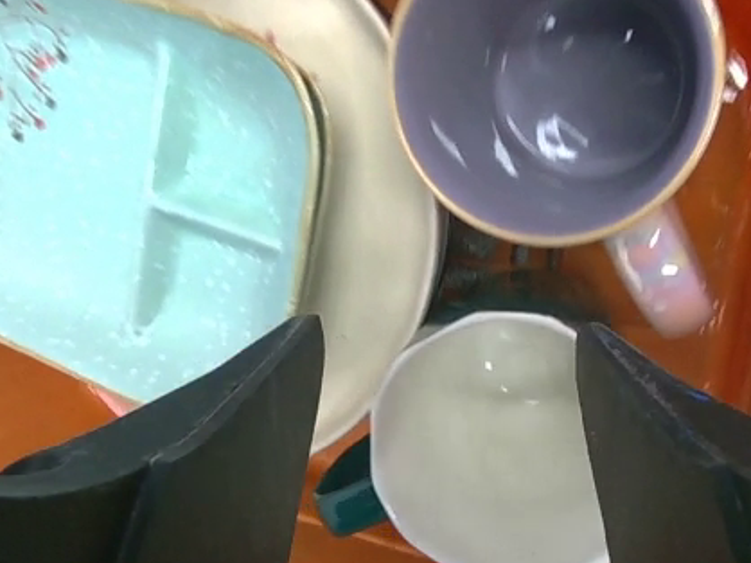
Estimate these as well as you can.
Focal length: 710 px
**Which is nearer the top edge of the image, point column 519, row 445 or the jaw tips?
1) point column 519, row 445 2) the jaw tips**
2

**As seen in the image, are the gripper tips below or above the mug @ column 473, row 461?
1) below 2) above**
2

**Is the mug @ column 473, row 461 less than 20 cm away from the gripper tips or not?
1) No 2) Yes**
2

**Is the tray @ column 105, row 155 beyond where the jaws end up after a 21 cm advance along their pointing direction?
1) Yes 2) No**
2

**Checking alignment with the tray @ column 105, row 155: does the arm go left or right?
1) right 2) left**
2

